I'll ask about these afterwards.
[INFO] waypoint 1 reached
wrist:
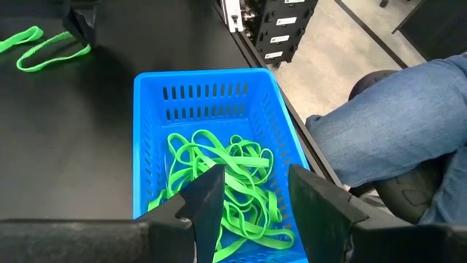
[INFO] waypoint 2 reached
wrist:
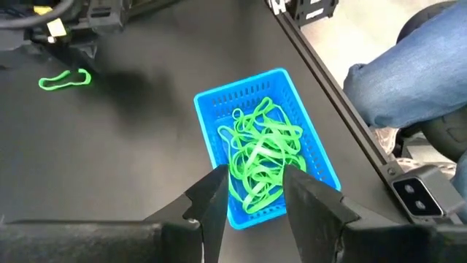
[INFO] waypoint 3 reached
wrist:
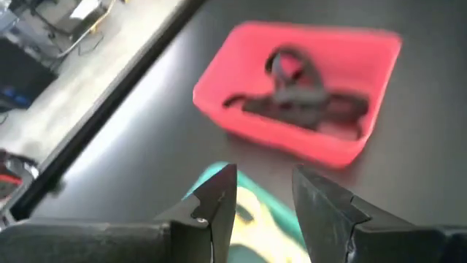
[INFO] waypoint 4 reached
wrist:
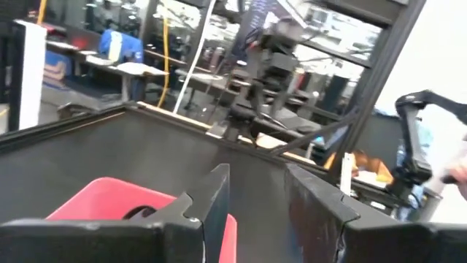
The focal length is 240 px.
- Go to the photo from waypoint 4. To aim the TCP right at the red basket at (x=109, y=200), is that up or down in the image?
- Down
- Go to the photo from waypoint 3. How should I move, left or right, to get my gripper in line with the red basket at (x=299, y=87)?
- Right
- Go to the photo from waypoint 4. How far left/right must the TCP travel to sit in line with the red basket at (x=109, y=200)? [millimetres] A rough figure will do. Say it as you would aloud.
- One hundred seventy-six millimetres to the left
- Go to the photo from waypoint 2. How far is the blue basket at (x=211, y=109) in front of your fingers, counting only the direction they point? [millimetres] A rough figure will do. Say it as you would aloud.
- One hundred ninety-eight millimetres
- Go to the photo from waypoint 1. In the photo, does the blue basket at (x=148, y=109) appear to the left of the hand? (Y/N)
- Y
